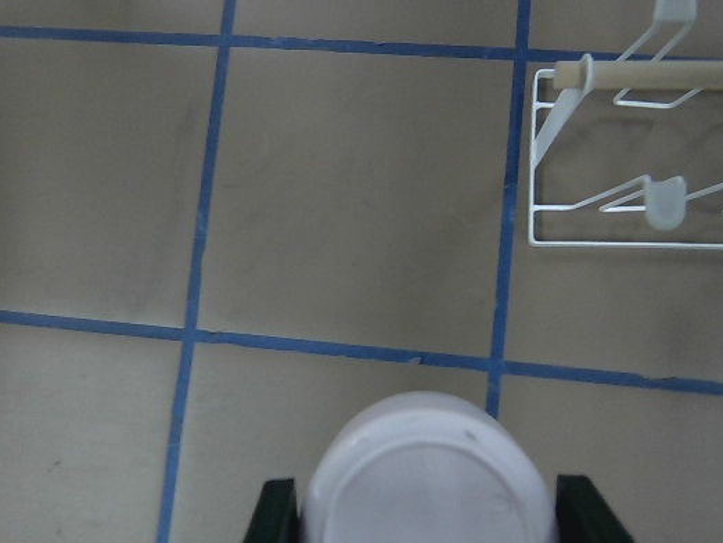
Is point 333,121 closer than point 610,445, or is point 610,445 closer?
point 610,445

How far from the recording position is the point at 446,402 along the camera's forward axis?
15.2 centimetres

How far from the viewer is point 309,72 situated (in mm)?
513

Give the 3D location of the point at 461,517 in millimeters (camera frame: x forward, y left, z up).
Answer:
(138, -22, -53)

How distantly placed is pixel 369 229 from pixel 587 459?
234mm

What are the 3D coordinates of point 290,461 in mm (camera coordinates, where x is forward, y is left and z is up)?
(490, 54, -145)

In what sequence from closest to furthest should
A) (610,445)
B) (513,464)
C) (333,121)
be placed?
(513,464)
(610,445)
(333,121)

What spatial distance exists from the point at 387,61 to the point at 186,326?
0.855ft

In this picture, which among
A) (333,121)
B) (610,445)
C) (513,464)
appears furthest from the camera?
(333,121)

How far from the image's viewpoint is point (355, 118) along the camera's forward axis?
0.506 meters

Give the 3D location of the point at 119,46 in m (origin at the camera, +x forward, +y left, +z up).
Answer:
(0.536, 0.199, 0.185)

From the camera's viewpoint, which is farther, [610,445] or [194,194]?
[194,194]

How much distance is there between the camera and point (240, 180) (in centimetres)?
51.3

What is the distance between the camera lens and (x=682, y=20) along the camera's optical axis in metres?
0.330

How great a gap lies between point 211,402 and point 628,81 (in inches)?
14.43

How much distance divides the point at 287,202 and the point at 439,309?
14.5cm

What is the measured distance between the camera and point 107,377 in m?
0.513

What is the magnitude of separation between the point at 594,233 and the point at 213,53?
331 millimetres

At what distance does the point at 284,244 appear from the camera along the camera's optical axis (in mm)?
504

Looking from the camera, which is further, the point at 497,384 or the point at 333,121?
the point at 333,121

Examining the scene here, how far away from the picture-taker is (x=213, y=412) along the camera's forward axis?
50.0 cm

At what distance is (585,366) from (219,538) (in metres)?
0.304

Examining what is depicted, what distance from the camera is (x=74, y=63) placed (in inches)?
21.26
